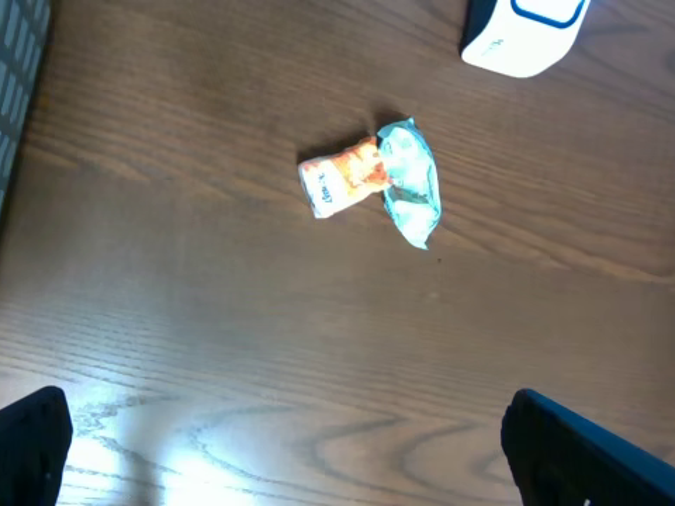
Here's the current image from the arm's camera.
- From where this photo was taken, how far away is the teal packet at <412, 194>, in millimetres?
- About 413 mm.
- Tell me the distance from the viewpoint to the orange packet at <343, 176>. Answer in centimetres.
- That's 40 cm.
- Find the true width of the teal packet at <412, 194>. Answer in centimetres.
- Probably around 4 cm.
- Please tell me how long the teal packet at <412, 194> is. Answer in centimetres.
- I'd guess 12 cm.
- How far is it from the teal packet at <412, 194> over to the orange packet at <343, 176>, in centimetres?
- Roughly 7 cm.
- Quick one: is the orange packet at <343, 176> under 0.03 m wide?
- no
